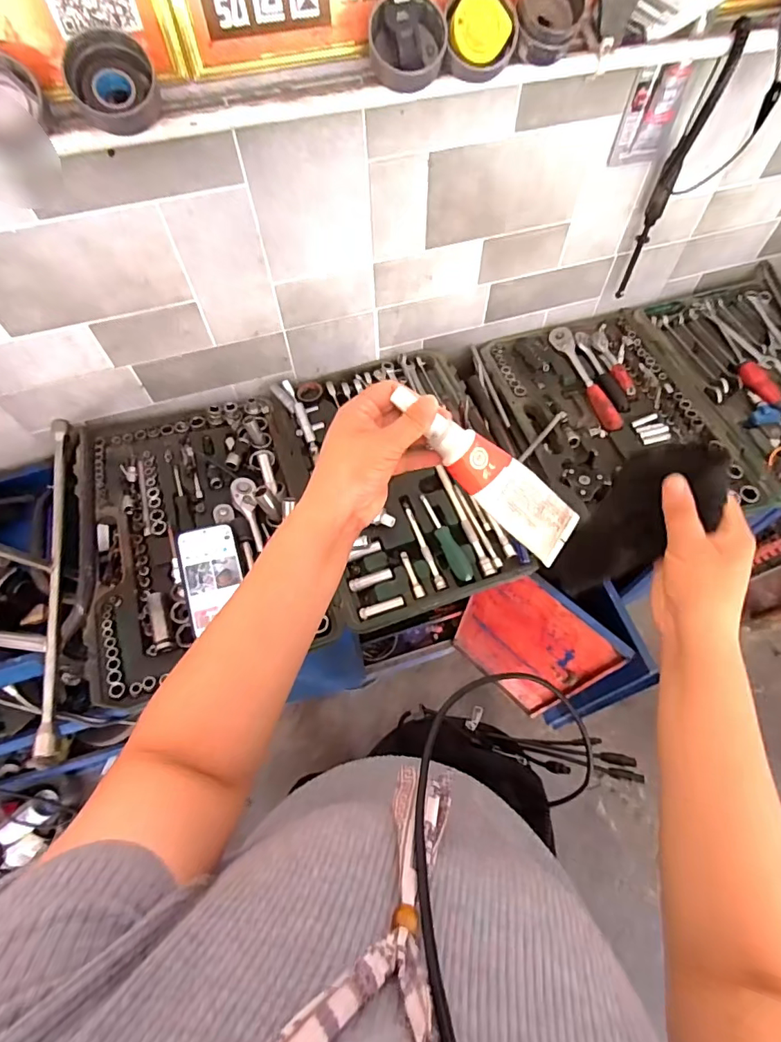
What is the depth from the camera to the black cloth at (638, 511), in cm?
42.6
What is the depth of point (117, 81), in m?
0.42
